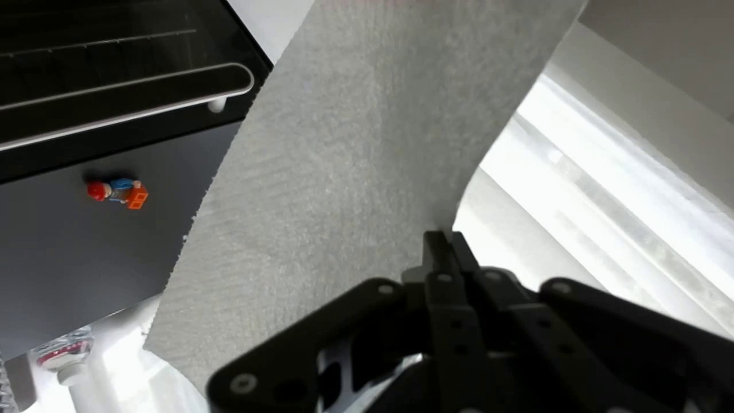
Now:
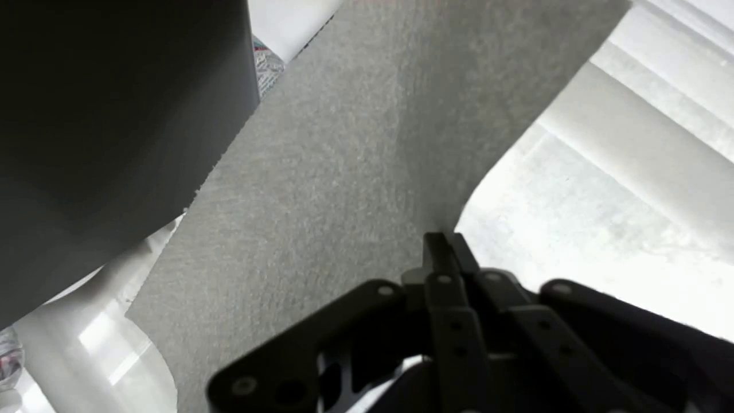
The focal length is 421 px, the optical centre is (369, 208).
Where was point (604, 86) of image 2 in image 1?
[528, 222]
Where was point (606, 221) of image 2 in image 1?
hidden
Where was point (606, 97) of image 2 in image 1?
[528, 229]
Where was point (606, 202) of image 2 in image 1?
hidden
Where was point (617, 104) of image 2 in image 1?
[536, 236]
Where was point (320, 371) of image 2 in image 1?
on the gripper
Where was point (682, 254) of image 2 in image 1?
hidden
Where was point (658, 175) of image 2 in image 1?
hidden
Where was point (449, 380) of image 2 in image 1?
on the gripper
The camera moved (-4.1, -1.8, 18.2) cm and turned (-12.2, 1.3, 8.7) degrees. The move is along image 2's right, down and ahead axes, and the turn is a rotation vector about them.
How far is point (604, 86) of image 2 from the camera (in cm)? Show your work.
Same point in image 1: (528, 222)
Lens distortion: small
With the camera's turn undone = (528, 222) rotated by (12.2, -1.3, -8.7) degrees = (514, 108)
Disparity in x = 514 - 604 = -90 px
Pixels from centre = 514 - 369 = 145 px
Depth = (focal length * move right - pixels from centre * move ahead) / disparity = (421 * (-4.1) - 145 * 18.2) / (-90) = (-1726.1 - 2639) / (-90) = -4365.1 / (-90) = 48.5 cm
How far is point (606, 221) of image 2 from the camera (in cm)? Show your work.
Same point in image 1: hidden, so can't triangulate
Estimated depth: about 49.6 cm
